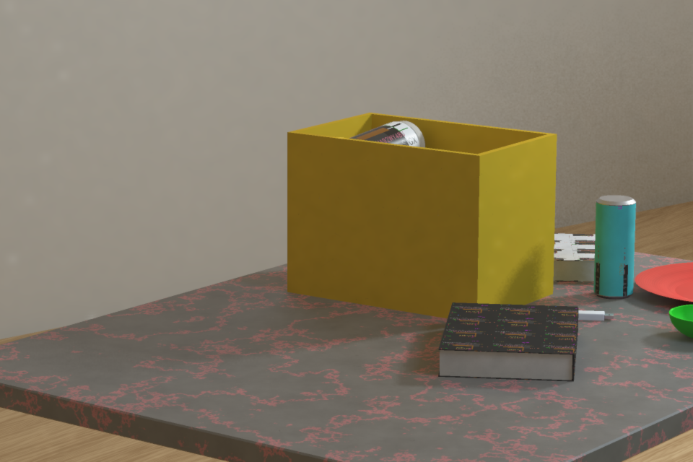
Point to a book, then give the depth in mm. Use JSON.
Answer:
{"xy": [510, 342], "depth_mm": 2972}

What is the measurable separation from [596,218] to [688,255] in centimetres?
313.4

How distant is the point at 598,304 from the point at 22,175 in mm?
2444

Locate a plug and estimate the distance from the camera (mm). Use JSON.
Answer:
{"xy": [594, 315], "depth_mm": 3214}

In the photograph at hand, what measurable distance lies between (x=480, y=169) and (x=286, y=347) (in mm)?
342

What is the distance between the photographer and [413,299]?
324.7cm

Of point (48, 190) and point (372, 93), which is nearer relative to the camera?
point (48, 190)

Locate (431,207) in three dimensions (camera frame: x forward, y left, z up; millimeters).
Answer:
(3208, -110, 30)

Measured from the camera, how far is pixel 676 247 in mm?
6494

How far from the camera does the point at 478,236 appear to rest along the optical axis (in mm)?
3175

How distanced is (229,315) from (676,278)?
637 millimetres

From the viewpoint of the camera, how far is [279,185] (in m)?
6.020

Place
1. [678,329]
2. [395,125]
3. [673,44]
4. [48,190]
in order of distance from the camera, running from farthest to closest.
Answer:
1. [673,44]
2. [48,190]
3. [395,125]
4. [678,329]

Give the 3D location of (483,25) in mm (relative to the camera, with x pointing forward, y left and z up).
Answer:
(6411, -354, 531)

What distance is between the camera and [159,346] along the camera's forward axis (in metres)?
3.074

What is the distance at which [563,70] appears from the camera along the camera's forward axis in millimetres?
6646

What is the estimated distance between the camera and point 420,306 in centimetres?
324.4

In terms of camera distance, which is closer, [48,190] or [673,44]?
[48,190]

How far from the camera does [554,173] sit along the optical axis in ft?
10.903
